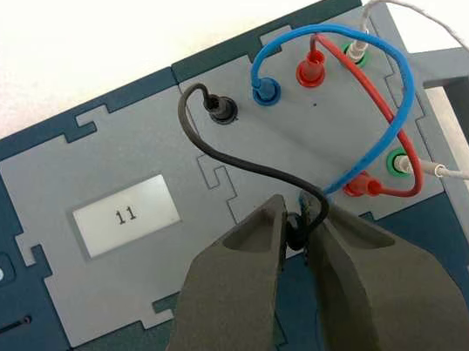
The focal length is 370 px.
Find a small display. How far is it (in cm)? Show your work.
Pixel: (125, 212)
Opposite edges: (80, 235), (170, 196)
Size in pixels = √((170 − 80)² + (235 − 196)²) = 98 px
True size ≈ 5.0 cm
Distance from the camera = focal length × true size ÷ size in pixels = 370 × 5.0 ÷ 98 = 18.9 cm
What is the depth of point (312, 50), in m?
0.17
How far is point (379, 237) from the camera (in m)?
0.09
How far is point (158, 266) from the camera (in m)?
0.18
